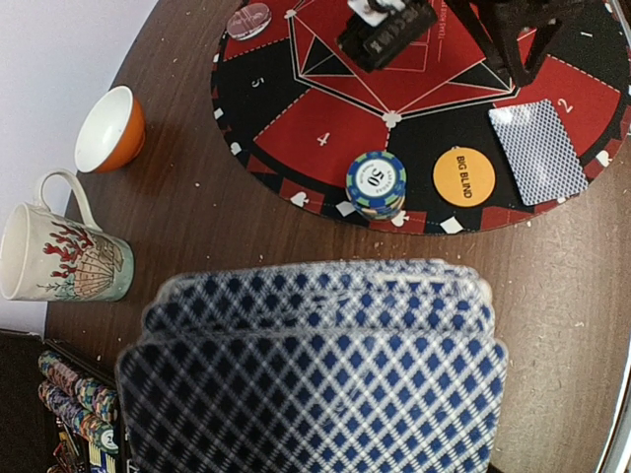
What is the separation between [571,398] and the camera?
182 mm

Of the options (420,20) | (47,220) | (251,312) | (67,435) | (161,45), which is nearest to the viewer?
(251,312)

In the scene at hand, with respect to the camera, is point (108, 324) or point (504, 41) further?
point (108, 324)

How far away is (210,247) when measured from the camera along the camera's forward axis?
0.983 ft

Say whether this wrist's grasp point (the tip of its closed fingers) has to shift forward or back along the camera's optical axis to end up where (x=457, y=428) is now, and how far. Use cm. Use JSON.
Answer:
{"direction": "back", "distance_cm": 5.0}

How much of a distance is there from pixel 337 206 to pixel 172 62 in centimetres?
34.5

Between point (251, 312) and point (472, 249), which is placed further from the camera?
point (472, 249)

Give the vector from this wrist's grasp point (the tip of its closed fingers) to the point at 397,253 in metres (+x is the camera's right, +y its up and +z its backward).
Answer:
(0.054, 0.047, -0.151)

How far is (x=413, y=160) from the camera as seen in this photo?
0.252 meters

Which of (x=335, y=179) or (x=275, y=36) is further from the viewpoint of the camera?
(x=275, y=36)

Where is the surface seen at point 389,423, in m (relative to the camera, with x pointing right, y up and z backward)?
(0.010, -0.026, -0.043)

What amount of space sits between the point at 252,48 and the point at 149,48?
0.781 ft

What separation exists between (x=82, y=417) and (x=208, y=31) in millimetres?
522

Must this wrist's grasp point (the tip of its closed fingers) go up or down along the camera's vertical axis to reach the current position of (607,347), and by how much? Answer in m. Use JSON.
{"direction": "down", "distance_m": 0.024}

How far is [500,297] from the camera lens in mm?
215

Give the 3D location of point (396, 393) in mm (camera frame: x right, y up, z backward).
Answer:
(10, -21, -43)

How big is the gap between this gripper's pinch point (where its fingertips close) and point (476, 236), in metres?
0.185

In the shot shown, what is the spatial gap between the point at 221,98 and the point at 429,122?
226 millimetres

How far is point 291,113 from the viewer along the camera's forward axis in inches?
11.69

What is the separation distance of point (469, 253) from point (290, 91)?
22.5 centimetres

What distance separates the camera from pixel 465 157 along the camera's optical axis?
23.5 centimetres

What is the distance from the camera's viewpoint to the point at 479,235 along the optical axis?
0.228m

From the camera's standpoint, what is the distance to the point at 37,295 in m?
0.222

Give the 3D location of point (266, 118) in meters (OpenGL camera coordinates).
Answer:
(-0.057, 0.125, -0.305)

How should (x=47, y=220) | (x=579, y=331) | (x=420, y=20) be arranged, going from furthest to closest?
(x=47, y=220)
(x=579, y=331)
(x=420, y=20)

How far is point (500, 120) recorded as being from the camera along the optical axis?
0.744 feet

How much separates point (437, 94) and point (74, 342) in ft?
1.720
